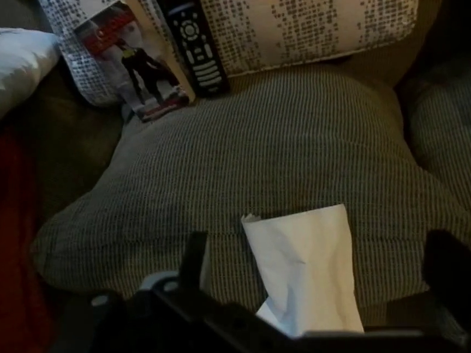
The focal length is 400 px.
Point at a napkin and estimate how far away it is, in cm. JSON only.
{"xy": [303, 262], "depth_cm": 43.4}
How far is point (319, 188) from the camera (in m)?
0.497
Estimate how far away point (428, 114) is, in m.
0.669
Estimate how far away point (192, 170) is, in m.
0.534
